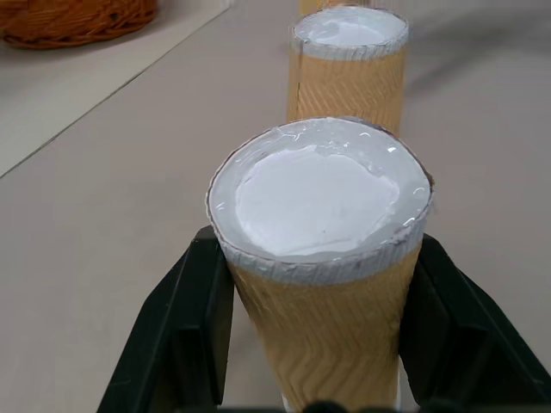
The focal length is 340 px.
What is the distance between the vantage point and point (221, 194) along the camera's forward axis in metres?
0.08

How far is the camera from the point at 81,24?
0.34 m

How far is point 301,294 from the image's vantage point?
0.06 meters

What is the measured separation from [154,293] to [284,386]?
0.04 metres

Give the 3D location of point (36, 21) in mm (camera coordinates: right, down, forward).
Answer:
(-234, -184, 327)

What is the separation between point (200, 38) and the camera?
1.173 feet

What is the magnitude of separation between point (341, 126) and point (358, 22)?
8.1 centimetres

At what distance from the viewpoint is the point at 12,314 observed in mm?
150

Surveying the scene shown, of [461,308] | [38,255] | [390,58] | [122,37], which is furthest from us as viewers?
[122,37]

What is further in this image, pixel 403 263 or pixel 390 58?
pixel 390 58

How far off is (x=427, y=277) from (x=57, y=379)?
14.1cm

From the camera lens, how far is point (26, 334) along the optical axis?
144mm

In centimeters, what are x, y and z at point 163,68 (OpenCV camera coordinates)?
(-10.5, -13.1, 31.3)

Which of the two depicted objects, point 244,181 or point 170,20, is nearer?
point 244,181

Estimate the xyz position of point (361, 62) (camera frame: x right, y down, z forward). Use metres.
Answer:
(0.033, -0.057, 0.130)

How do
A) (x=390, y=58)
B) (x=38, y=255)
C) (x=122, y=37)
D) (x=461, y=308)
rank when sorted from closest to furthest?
(x=461, y=308)
(x=390, y=58)
(x=38, y=255)
(x=122, y=37)

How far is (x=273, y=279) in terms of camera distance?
0.06 m

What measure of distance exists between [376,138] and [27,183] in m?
0.23

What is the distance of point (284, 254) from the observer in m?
0.06

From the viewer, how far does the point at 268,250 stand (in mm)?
65

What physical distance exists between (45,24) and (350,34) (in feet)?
1.13

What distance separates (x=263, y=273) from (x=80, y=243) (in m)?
0.15

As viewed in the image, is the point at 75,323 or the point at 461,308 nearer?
the point at 461,308
